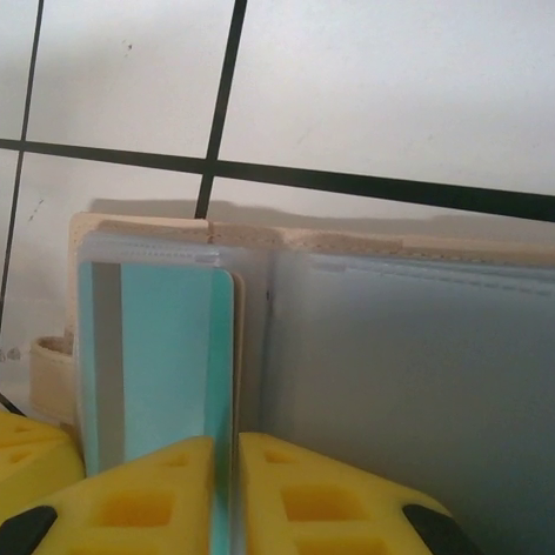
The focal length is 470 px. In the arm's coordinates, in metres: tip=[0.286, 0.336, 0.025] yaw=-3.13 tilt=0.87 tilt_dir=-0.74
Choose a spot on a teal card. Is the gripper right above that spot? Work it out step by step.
Teal card: at (155, 322)
Going straight down, the gripper lands at: (266, 445)
Offset right in the picture ~ -0.020 m
Offset up in the picture ~ 0.028 m
Picture right, in the arm's axes = (cos(yaw), sin(yaw)) = (cos(-3.13), sin(-3.13)) = (-1.000, -0.012)
Picture up, in the arm's axes = (-sin(yaw), cos(yaw)) = (0.012, -1.000)
Move = offset right * picture right + offset up * picture up = -0.020 * (-1.000, -0.012) + 0.028 * (0.012, -1.000) = (0.020, -0.028) m
Goal = tip + move = (0.286, 0.336) + (0.020, -0.028) = (0.306, 0.308) m
Distance to move = sqrt(0.020**2 + (-0.028)**2) = 0.034 m
Lined up (within 0.02 m)? 0.034 >= 0.02, so no
